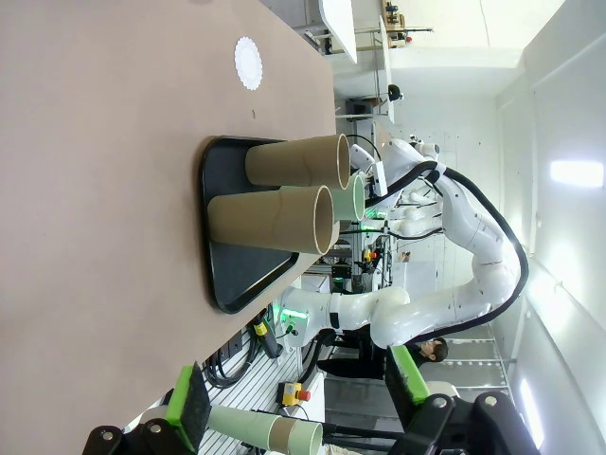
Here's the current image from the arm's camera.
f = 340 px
Compared with the spot at pixel (83, 336), is the spot at pixel (486, 375) closer to the camera? Return a boolean.
Answer: false
Distance of the spot at pixel (564, 45) from the lens? Answer in a sentence.
Answer: The camera sees the spot at pixel (564, 45) at a depth of 254.4 centimeters.
Looking at this photo, what's the depth of the spot at pixel (528, 329)? Answer in a sentence.
Answer: The camera is separated from the spot at pixel (528, 329) by 369.6 centimeters.
Give me the range from the camera to the spot at pixel (36, 75). Answer in a sentence.
Answer: Relative to the camera, the spot at pixel (36, 75) sits at a depth of 19.7 centimeters.
The spot at pixel (142, 399) or the spot at pixel (31, 229), which one's closer? Answer in a sentence.
Answer: Out of the spot at pixel (31, 229) and the spot at pixel (142, 399), closest to the camera is the spot at pixel (31, 229).
Kindly provide the distance between the spot at pixel (142, 399) and the spot at pixel (528, 329). Answer in a sentence.
Answer: The vector from the spot at pixel (142, 399) to the spot at pixel (528, 329) has a length of 478.4 centimeters.
